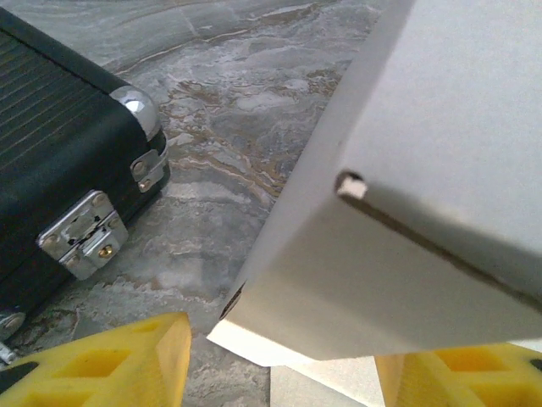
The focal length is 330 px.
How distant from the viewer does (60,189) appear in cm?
10.7

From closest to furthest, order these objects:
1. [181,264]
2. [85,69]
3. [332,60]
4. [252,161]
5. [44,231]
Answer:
[44,231]
[85,69]
[181,264]
[252,161]
[332,60]

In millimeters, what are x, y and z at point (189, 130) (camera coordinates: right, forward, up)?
(-52, 202, 45)

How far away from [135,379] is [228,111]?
0.586 feet

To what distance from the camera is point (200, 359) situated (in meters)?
0.14

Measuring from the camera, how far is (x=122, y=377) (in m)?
0.06

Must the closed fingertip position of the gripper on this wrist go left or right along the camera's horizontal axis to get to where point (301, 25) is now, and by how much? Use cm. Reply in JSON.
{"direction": "right", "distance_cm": 2.1}

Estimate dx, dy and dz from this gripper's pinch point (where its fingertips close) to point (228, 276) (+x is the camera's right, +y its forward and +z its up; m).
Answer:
(-0.024, 0.067, 0.000)

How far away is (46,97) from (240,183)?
0.322ft

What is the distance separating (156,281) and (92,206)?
0.169 feet

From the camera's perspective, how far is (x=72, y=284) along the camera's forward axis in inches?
5.85

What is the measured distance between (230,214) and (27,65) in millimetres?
105

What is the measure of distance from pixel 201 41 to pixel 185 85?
4.9 centimetres

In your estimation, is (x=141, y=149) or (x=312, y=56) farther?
(x=312, y=56)

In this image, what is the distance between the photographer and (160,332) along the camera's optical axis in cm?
7.6

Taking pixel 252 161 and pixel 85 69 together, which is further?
pixel 252 161

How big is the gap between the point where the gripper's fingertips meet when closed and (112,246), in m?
0.08

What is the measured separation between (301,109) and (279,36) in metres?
0.08

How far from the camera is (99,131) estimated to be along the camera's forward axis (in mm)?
115

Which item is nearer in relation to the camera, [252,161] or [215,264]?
[215,264]

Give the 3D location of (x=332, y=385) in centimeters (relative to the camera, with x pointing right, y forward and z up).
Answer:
(2.5, 14.2, -7.8)

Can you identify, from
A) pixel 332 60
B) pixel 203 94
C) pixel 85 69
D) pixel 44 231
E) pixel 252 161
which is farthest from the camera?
pixel 332 60

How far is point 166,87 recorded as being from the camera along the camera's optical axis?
218 millimetres

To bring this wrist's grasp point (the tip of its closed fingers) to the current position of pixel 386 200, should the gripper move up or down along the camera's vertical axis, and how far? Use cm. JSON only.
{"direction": "up", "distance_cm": 3.5}

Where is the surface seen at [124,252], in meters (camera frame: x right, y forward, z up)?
(-0.072, 0.159, -0.023)

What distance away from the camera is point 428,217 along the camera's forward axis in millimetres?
36

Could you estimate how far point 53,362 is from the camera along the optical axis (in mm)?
64
